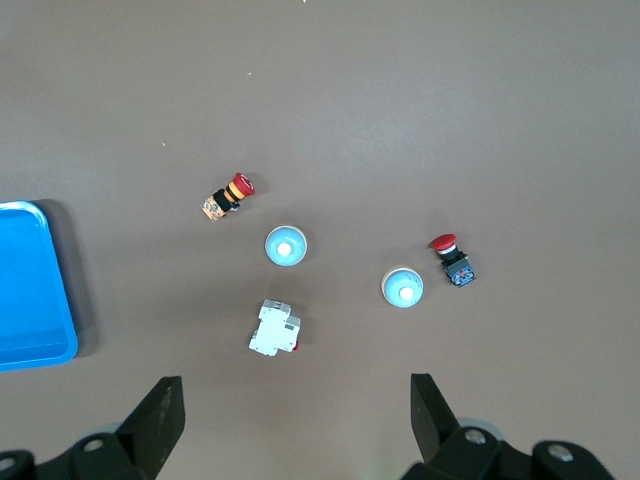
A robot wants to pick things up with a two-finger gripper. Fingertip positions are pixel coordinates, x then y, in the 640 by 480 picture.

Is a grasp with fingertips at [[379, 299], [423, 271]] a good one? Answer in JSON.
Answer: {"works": true}

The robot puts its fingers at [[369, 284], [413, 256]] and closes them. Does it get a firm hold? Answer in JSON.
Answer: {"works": false, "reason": "slips"}

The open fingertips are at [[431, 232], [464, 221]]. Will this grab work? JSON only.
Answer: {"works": false, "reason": "slips"}

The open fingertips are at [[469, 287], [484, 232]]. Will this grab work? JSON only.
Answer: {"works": false, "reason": "slips"}

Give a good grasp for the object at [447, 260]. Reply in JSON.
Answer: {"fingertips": [[434, 267], [468, 250]]}

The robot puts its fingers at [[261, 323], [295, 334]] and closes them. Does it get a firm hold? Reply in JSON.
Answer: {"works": false, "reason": "too_narrow"}

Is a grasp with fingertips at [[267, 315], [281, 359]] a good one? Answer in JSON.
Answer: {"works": false, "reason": "finger_hits_object"}

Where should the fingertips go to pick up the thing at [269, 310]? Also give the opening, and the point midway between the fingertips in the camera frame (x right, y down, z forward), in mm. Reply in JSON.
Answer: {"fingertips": [[254, 318], [303, 334]], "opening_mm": 83, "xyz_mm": [-69, 137, 625]}

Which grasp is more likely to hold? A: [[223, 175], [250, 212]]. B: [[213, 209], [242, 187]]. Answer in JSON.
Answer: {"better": "A", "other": "too_narrow"}

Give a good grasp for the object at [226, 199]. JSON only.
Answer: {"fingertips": [[218, 183], [243, 212]]}

